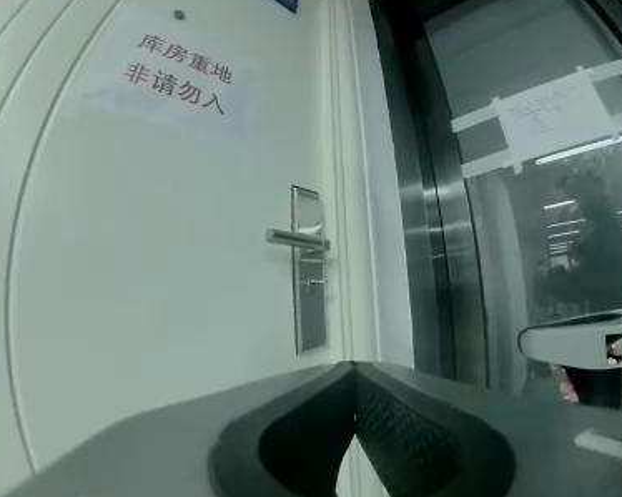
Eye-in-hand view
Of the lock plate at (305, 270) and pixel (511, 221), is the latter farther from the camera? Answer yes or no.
yes
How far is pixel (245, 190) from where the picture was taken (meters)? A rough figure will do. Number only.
0.45
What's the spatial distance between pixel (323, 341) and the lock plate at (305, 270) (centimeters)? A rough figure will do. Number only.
15
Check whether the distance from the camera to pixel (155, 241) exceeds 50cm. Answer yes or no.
no
